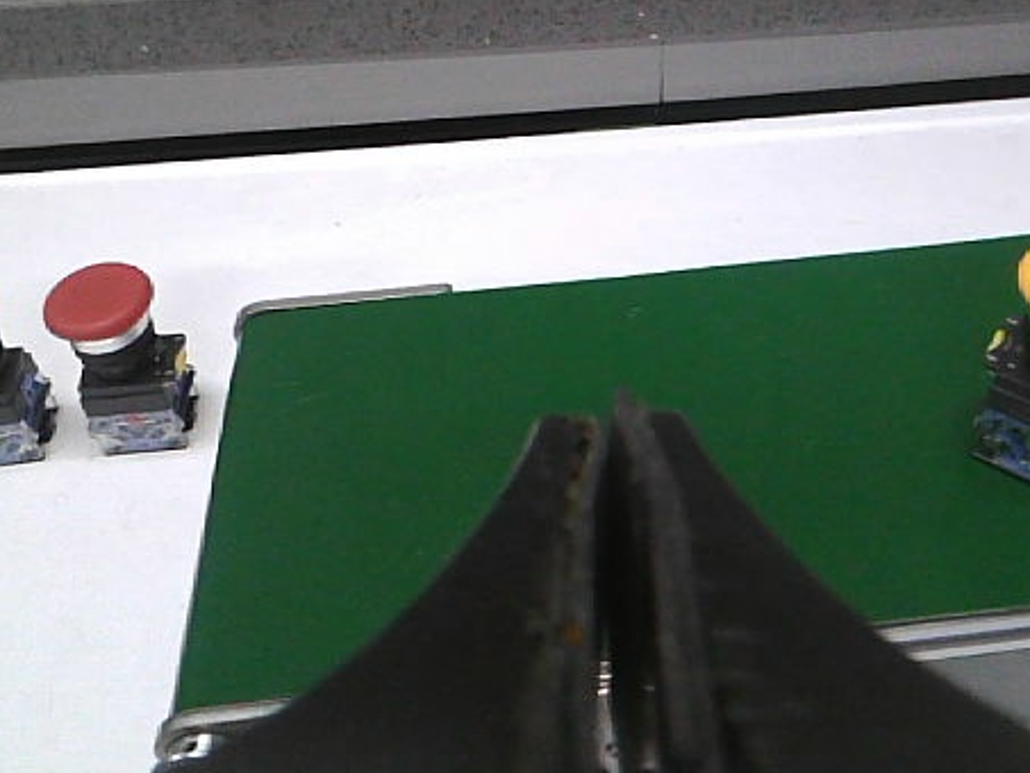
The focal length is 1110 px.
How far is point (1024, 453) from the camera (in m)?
0.342
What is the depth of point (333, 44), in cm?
55.2
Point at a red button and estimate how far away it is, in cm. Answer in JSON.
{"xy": [96, 303], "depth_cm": 41.0}
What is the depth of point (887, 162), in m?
0.573
